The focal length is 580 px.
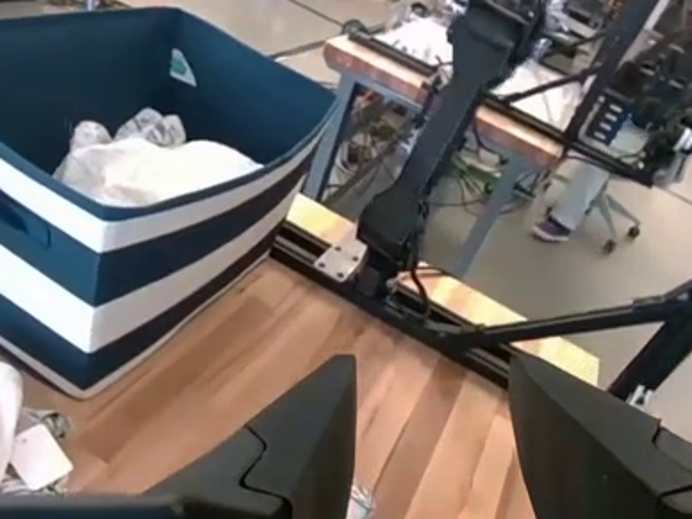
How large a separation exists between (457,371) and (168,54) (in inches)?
22.50

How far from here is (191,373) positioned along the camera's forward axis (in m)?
0.651

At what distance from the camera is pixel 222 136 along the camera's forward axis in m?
0.797

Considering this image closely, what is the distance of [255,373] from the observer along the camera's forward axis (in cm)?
67.8

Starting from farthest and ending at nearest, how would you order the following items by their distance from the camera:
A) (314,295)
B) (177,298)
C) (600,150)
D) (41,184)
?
(600,150), (314,295), (177,298), (41,184)

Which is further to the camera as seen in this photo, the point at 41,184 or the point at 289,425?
the point at 41,184

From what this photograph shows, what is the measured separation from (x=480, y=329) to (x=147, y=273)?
46.3cm

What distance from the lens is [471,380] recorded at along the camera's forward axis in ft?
2.546

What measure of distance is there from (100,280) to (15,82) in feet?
0.913

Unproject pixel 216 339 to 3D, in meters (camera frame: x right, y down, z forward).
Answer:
(-0.154, 0.097, 0.701)

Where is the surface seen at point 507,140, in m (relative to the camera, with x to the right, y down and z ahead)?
(0.506, -0.373, 1.789)

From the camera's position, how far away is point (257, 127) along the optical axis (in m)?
0.773

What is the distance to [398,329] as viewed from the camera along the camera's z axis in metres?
0.816

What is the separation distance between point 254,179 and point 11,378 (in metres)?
0.267

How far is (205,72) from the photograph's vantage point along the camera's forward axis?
77.6cm

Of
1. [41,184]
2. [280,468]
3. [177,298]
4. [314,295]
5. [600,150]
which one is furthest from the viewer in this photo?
[600,150]

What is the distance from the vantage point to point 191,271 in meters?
0.575

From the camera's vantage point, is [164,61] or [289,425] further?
[164,61]

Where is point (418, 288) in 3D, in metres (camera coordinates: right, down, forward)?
(0.107, 0.042, 0.846)

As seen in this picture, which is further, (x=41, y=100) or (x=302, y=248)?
(x=302, y=248)

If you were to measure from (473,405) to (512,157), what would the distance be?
124.2 centimetres

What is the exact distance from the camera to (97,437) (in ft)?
1.827

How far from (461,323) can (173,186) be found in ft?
1.501
